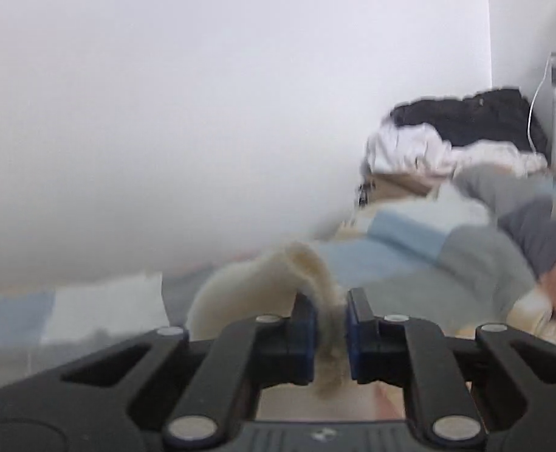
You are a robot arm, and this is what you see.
Which of the point at (147, 232) and the point at (44, 123) is at the front, depth-wise? point at (44, 123)
is the point at (500, 351) more distant from the lens than the point at (445, 85)
Answer yes or no. no
What distance separates the point at (195, 65) from the camera in centimeters? Just the number. 100.9
